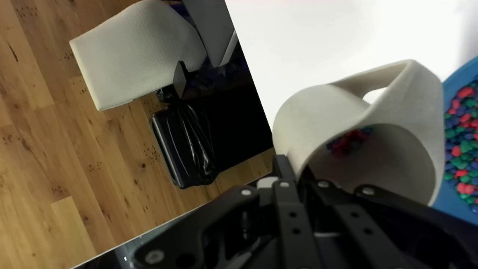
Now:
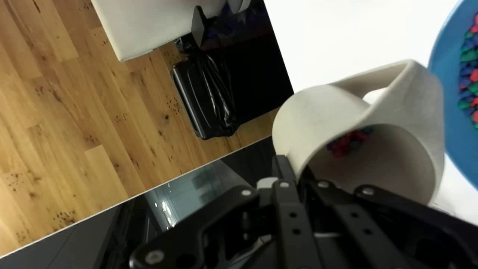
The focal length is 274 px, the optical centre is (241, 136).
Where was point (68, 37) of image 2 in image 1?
[45, 86]
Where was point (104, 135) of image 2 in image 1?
[75, 185]
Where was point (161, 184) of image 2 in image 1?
[134, 237]
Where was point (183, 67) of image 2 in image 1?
[163, 116]
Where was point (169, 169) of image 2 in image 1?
[144, 220]
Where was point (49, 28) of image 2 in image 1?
[26, 76]
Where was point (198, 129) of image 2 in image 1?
[176, 178]
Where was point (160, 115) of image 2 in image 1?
[136, 164]
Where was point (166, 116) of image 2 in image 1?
[143, 165]
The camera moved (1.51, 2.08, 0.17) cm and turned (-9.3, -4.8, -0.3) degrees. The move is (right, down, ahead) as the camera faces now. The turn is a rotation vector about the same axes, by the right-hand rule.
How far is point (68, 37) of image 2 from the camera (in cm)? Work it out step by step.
Same point in image 1: (45, 86)
Lens distortion: small
Corrected for the turn = (45, 86) rotated by (9.3, 4.8, 0.3) degrees = (71, 41)
Disparity in y = 41 - 37 = 4 px, too small to triangulate
Depth by eye ~ 165.0 cm
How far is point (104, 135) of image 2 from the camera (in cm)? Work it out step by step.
Same point in image 1: (75, 185)
Lens distortion: small
Corrected for the turn = (75, 185) rotated by (9.3, 4.8, 0.3) degrees = (107, 138)
Disparity in x = 107 - 104 = 3 px, too small to triangulate
Depth by eye ~ 170.7 cm
